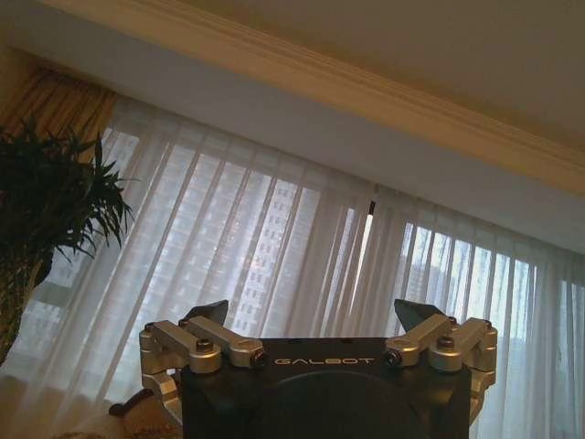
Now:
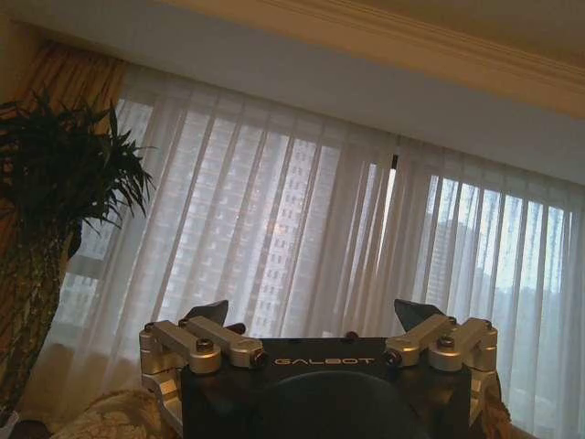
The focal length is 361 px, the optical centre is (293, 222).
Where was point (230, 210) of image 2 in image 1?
[209, 241]
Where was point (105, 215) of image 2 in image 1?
[79, 244]
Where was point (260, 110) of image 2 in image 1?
[245, 149]
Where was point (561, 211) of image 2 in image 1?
[527, 265]
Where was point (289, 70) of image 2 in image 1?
[275, 116]
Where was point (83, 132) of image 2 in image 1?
[66, 160]
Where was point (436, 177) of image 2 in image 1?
[411, 225]
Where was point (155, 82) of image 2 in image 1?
[144, 115]
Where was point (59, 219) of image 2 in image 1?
[31, 245]
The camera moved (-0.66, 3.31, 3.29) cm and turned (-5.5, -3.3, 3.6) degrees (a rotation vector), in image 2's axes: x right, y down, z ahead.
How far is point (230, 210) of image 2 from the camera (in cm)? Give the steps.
In image 1: (209, 241)
Lens distortion: small
With the camera's turn undone = (209, 241) rotated by (5.5, 3.3, -3.6) degrees = (231, 211)
Disparity in x = 231 − 230 = 1 px, too small to triangulate
Depth by eye ≈ 237.1 cm
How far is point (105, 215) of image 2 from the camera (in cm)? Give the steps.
In image 1: (79, 244)
Lens distortion: small
With the camera's turn undone = (79, 244) rotated by (5.5, 3.3, -3.6) degrees = (107, 221)
Disparity in y = 221 − 215 = 6 px, too small to triangulate
Depth by eye ≈ 166.5 cm
